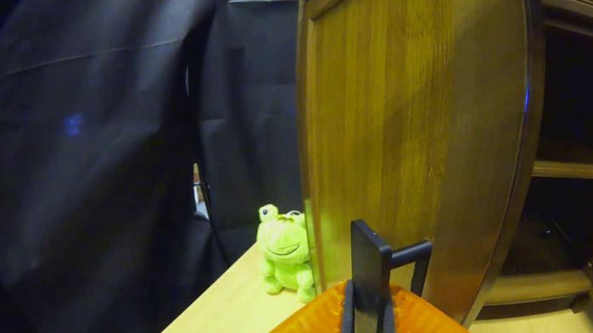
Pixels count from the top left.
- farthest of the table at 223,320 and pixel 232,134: pixel 232,134
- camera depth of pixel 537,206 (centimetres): 48.6
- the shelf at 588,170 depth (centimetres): 18.6
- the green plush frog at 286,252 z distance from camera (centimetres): 47.9
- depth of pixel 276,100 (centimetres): 68.1
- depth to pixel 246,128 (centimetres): 70.8
